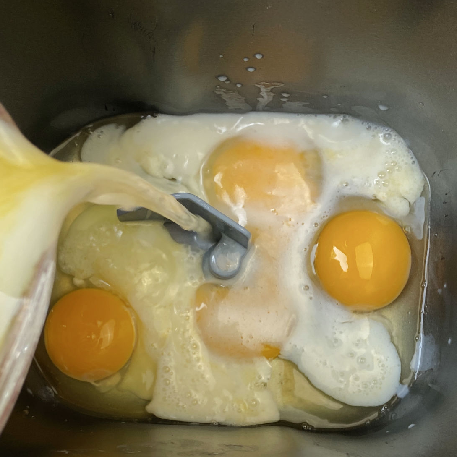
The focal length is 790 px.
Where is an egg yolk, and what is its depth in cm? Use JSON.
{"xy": [261, 176], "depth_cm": 28.2}
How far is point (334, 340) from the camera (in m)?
0.277
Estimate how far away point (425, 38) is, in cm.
24.3
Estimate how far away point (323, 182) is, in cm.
28.2
